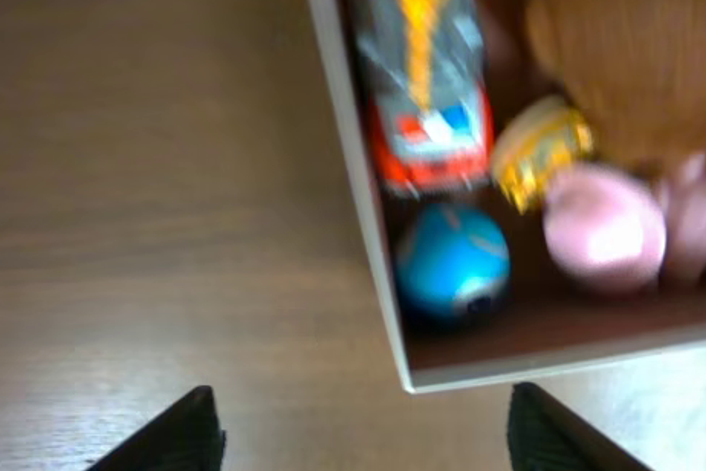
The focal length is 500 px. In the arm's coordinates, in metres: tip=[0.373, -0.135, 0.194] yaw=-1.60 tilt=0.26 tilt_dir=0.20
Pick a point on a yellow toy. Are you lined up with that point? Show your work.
Yellow toy: pixel (546, 139)
Spot straight below the gripper: (384, 260)
Error right in the picture: about 0.075 m
Error up in the picture: about 0.049 m
Picture right, in the arm's axes = (cos(yaw), sin(yaw)) = (cos(-1.60), sin(-1.60)) = (-0.029, -1.000)
Picture up, in the arm's axes = (-sin(yaw), cos(yaw)) = (1.000, -0.029)
Move = error right * picture right + error up * picture up = 0.075 * (-0.029, -1.000) + 0.049 * (1.000, -0.029) = (0.047, -0.076) m
Goal = tip + move = (0.373, -0.135) + (0.047, -0.076) = (0.420, -0.211) m
Distance to move = sqrt(0.047^2 + (-0.076)^2) = 0.089 m
Lined up (within 0.02 m)? 0.089 >= 0.02, so no
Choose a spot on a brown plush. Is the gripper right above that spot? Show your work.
Brown plush: pixel (665, 34)
Spot straight below the gripper: (384, 260)
Error right in the picture: about 0.105 m
Error up in the picture: about 0.090 m
Picture right, in the arm's axes = (cos(yaw), sin(yaw)) = (cos(-1.60), sin(-1.60)) = (-0.029, -1.000)
Picture up, in the arm's axes = (-sin(yaw), cos(yaw)) = (1.000, -0.029)
Move = error right * picture right + error up * picture up = 0.105 * (-0.029, -1.000) + 0.090 * (1.000, -0.029) = (0.087, -0.108) m
Goal = tip + move = (0.373, -0.135) + (0.087, -0.108) = (0.460, -0.243) m
Distance to move = sqrt(0.087^2 + (-0.108)^2) = 0.139 m
Lined up (within 0.02 m)? 0.139 >= 0.02, so no
